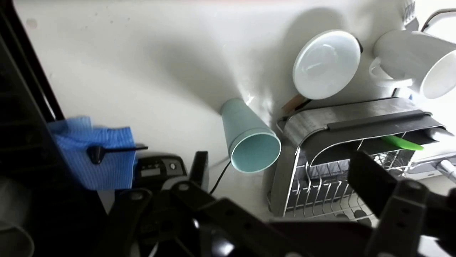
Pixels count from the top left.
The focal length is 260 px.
length (the pale whitish-blue cup at column 254, row 145) (centimeters): 13
the pale whitish-blue cup at column 254, row 145 measured width (centimeters): 8
estimated 3D distance, the white cup at column 415, row 58 to the dish rack at column 326, row 132 (centimeters): 19
